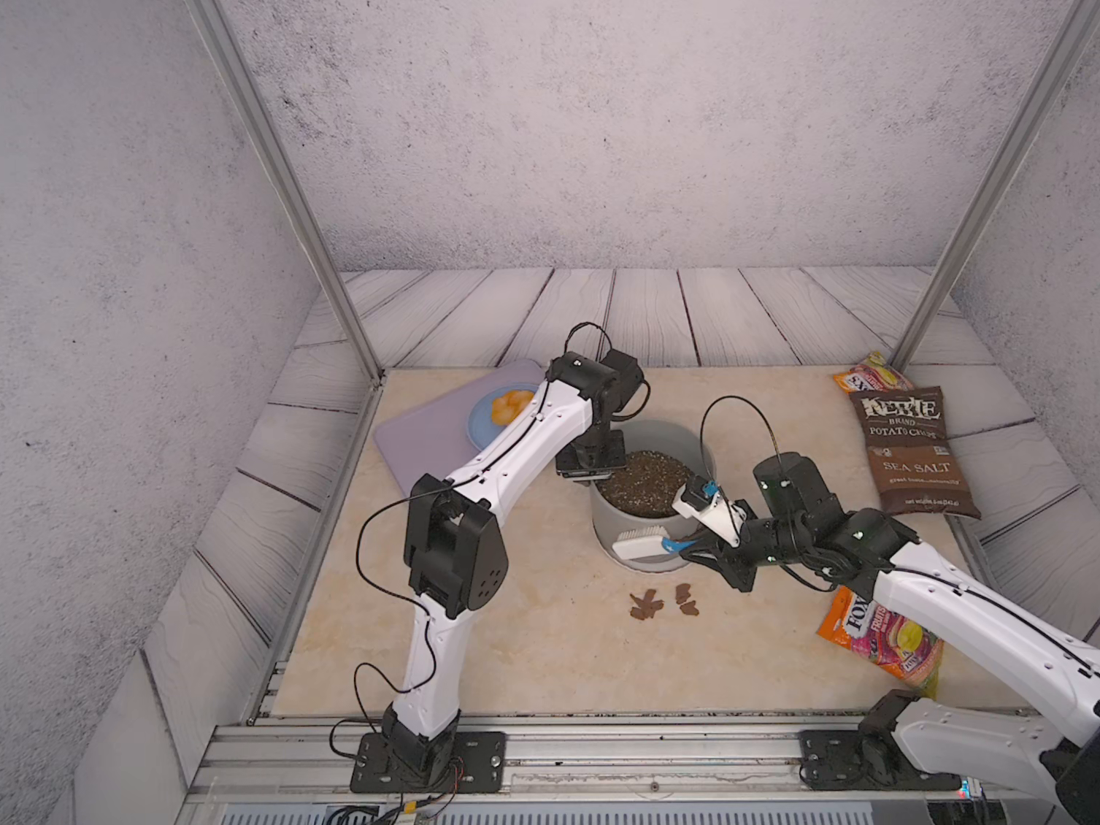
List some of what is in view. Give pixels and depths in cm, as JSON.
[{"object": "purple cutting board", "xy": [420, 441], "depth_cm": 112.4}, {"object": "orange Fox's candy bag", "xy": [875, 375], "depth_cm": 117.7}, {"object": "aluminium base rail", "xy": [829, 758], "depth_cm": 74.2}, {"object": "brown Kettle chips bag", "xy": [913, 467], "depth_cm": 103.4}]
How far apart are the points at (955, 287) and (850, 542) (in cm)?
77.0
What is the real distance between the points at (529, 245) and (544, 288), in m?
0.097
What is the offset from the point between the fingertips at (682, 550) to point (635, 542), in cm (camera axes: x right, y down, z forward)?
-6.1, 0.2, 5.9
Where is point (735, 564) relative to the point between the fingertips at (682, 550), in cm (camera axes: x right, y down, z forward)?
5.1, -0.7, -9.3
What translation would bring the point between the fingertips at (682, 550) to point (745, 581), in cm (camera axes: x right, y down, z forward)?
6.6, 1.6, -8.4
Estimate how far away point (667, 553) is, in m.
0.773
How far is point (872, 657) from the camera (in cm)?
81.9
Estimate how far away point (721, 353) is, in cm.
124.9
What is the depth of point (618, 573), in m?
0.920
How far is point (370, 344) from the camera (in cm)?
121.5
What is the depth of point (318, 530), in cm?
103.6
